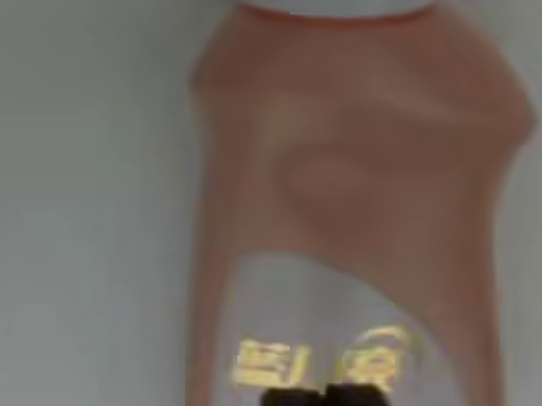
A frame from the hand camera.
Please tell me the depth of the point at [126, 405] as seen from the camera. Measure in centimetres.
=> The camera is 18.0 cm from the point at [126, 405].
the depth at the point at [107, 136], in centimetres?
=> It's about 15.9 cm away.
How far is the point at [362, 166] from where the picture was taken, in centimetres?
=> 15.9 cm or so.
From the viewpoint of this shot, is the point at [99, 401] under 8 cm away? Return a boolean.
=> false
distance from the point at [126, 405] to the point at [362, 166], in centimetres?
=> Around 6.2 cm.
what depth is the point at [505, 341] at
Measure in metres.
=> Roughly 0.178 m from the viewpoint.
